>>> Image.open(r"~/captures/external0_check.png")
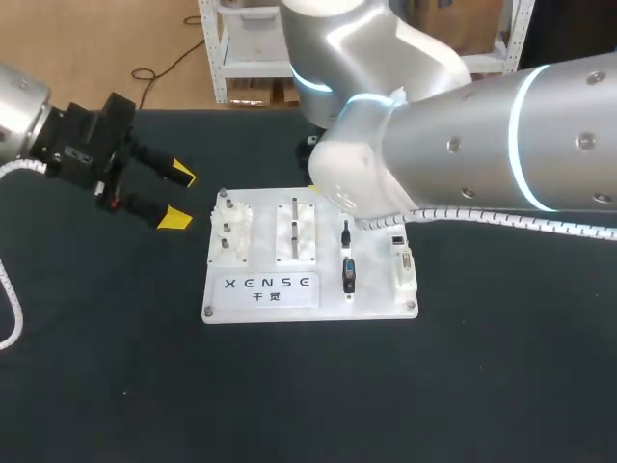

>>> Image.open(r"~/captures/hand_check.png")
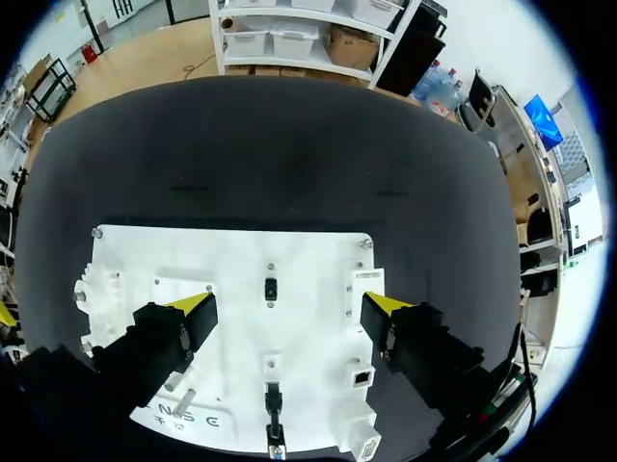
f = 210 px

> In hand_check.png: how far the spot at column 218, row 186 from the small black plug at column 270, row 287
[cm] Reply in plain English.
Roughly 10.5 cm in a straight line.
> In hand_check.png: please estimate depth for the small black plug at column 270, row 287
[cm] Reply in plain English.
It's 14.5 cm away.
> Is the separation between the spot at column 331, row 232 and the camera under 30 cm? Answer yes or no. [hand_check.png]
yes
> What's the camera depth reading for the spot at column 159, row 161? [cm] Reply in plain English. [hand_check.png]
17.8 cm, roughly.
